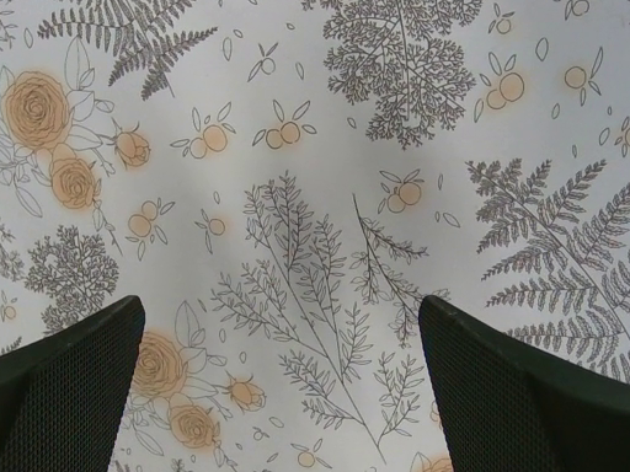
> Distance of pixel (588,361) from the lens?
22.3 cm
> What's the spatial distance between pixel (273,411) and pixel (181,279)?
8.5 cm
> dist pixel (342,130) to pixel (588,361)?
15.2 cm
